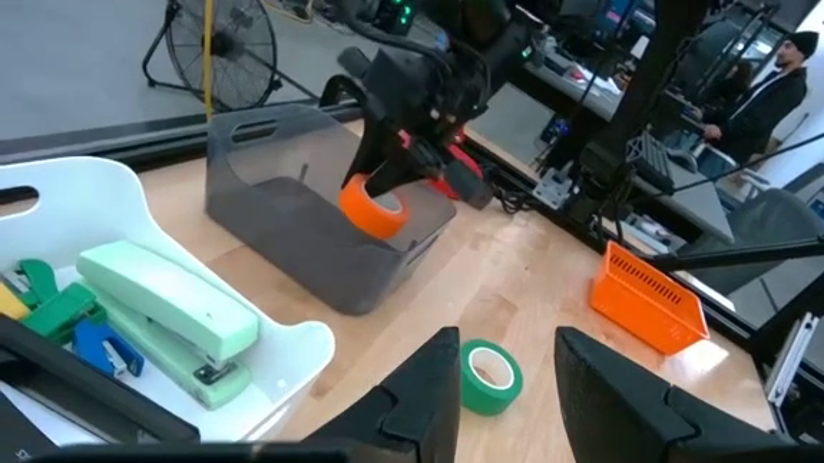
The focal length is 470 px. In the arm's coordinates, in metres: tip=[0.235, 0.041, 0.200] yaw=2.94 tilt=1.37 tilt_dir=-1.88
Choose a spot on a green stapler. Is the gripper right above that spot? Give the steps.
Green stapler: pixel (164, 308)
Where the gripper would land: below the image
Offset right in the image ≈ -0.117 m
Offset up in the image ≈ 0.121 m
Image right, in the arm's axes = (cos(yaw), sin(yaw)) = (cos(2.94), sin(2.94)) = (-0.980, 0.200)
Image up, in the arm's axes = (-sin(yaw), cos(yaw)) = (-0.200, -0.980)
Move = offset right · image right + offset up · image up = -0.117 · (-0.980, 0.200) + 0.121 · (-0.200, -0.980) = (0.090, -0.142) m
Goal = tip + move = (0.235, 0.041) + (0.090, -0.142) = (0.325, -0.101) m
Distance to move = √(0.090² + (-0.142)²) = 0.168 m
Lined up (within 0.02 m)? 0.168 ≥ 0.02, so no
